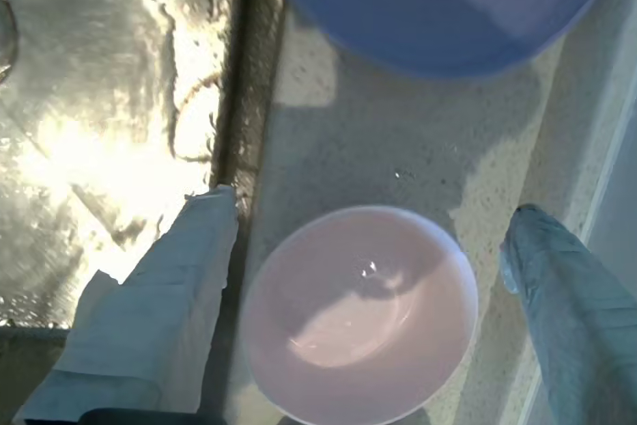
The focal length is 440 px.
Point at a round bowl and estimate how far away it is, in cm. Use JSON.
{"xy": [360, 318], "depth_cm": 26.9}
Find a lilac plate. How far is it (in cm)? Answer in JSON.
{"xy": [439, 24], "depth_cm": 21.4}
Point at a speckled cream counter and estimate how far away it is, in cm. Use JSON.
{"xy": [384, 147], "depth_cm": 24.5}
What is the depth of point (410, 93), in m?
0.241
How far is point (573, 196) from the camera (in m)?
0.239
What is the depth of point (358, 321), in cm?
26.8
